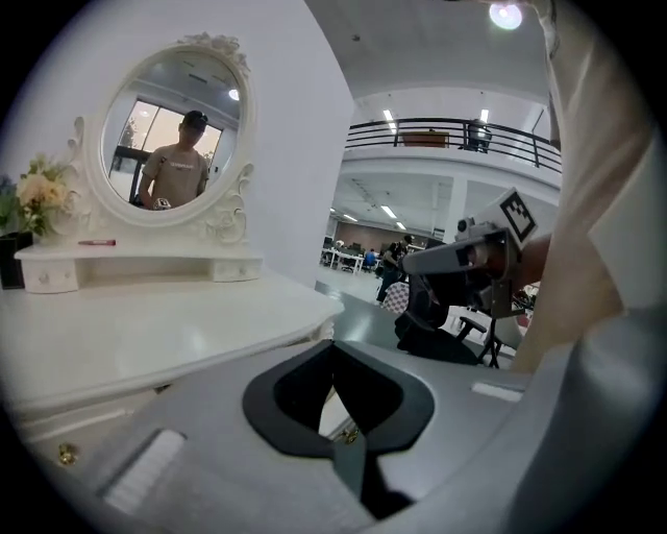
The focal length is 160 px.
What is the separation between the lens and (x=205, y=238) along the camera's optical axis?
0.458m

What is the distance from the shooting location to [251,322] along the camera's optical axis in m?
0.317

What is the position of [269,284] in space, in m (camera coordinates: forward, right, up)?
(0.552, -0.233, -0.072)

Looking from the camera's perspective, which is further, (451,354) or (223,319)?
(451,354)

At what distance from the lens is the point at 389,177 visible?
3.090 m

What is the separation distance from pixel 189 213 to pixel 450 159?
3351mm

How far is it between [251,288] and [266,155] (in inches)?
21.66

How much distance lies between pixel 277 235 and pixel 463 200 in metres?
2.843

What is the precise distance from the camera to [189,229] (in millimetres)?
405

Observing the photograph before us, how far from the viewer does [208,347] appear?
0.210 metres

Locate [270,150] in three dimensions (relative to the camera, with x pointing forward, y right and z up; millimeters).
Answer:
(574, -273, 498)

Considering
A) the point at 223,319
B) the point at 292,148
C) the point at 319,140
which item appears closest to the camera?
the point at 223,319

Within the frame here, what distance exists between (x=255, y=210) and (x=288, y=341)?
547 millimetres

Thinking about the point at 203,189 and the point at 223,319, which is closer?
the point at 223,319

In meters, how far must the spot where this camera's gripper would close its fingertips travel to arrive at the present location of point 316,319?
0.317

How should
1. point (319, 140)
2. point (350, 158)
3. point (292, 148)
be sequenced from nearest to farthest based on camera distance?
point (292, 148)
point (319, 140)
point (350, 158)

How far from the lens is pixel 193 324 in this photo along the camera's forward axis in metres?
0.241

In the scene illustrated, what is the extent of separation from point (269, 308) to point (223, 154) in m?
0.561

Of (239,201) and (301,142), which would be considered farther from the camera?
(301,142)

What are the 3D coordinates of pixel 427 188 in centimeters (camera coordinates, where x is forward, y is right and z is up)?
(300.9, 211.5, 170.8)

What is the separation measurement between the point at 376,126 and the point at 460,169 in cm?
216.8

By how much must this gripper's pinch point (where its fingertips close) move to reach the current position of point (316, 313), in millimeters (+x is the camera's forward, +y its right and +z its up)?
(330, -56, -87)

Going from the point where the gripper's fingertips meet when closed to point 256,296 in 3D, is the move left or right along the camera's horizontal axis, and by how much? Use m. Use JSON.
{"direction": "left", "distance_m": 0.234}

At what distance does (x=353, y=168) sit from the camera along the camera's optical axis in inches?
126.65

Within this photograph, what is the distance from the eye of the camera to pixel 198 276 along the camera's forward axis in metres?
0.418

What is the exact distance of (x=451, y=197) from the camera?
6.961ft

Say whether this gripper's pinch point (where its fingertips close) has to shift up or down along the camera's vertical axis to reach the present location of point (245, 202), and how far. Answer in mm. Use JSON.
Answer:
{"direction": "up", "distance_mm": 301}
